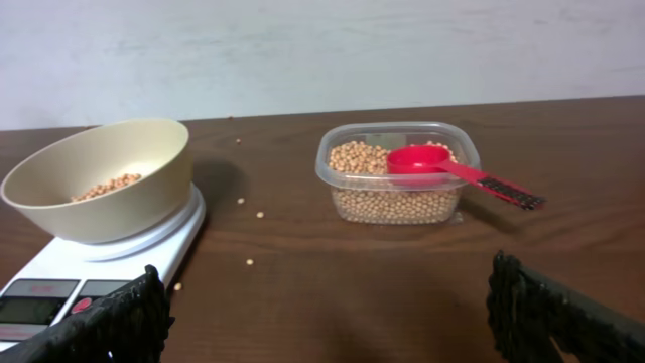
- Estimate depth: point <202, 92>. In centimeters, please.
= 61.5
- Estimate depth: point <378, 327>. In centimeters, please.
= 25.8
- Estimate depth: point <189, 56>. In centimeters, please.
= 57.8
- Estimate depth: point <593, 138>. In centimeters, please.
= 45.3
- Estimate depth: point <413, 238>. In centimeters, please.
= 33.2
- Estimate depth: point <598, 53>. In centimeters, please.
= 52.8
